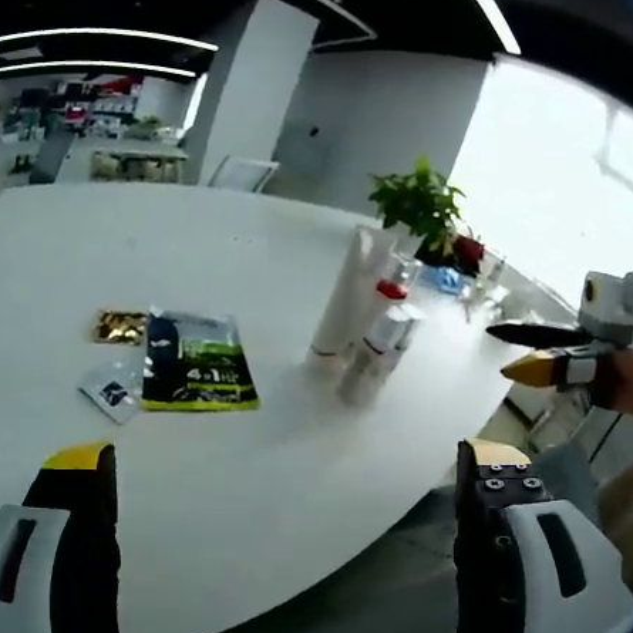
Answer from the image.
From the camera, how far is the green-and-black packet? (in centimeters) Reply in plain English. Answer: 31.9 centimetres, roughly.
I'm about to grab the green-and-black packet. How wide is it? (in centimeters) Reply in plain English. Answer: About 11.5 centimetres, judging by the image.
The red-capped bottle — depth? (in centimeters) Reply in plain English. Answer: 29.1 centimetres or so.
